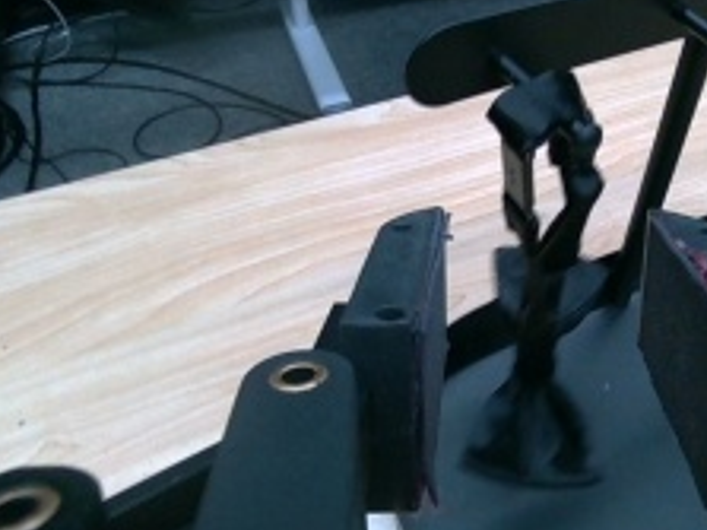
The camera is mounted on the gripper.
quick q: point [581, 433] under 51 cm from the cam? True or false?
True.
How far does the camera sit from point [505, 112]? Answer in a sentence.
Point [505, 112] lies at roughly 15.7 cm from the camera.
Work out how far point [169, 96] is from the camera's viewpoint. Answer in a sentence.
Point [169, 96] appears at a camera distance of 158.0 cm.
